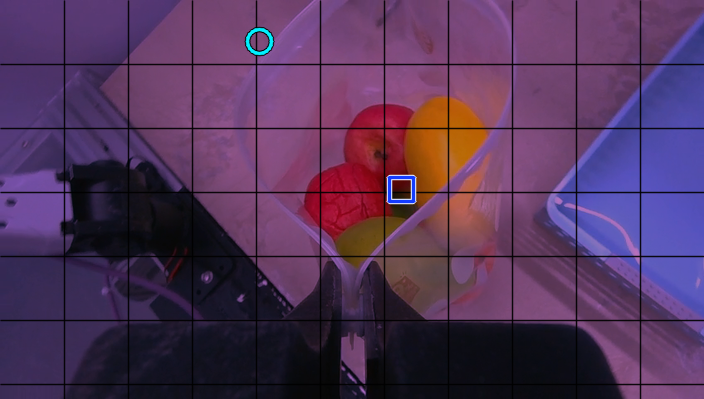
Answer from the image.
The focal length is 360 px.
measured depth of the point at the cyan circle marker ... 48.8 centimetres
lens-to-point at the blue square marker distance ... 27.9 centimetres
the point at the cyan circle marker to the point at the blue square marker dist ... 33.9 centimetres
